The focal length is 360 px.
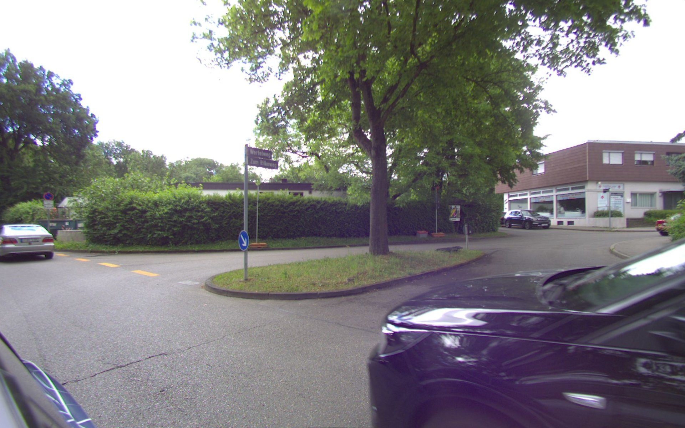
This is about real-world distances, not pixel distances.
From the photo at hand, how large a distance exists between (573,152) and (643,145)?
216 inches

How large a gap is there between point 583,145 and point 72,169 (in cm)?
5090

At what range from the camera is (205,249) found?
16911 mm

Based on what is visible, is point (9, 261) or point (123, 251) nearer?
point (9, 261)

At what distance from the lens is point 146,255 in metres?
16.0

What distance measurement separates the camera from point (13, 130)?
38175mm

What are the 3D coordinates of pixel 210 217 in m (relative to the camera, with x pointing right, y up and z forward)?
(-6.24, -0.22, 17.55)

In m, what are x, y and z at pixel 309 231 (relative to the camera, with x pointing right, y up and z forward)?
(-1.53, -1.01, 19.73)

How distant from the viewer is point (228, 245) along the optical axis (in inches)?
694

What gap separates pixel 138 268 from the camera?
35.8ft

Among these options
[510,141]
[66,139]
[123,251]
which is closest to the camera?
[510,141]

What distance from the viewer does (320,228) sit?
19.9 meters

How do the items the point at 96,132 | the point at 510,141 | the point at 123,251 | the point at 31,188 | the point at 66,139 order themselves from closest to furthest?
the point at 510,141, the point at 123,251, the point at 31,188, the point at 66,139, the point at 96,132

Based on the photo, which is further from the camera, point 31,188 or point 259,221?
point 31,188

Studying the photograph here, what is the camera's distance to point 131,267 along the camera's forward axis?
11.3m

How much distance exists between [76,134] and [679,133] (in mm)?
58134

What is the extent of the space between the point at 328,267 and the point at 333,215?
440 inches

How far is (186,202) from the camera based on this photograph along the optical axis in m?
17.2

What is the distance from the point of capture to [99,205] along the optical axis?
58.2 ft

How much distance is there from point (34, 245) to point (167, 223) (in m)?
5.02

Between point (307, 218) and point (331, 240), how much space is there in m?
1.85

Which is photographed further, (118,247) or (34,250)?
(118,247)

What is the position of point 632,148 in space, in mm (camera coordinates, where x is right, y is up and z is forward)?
(25098, 5328, 30243)
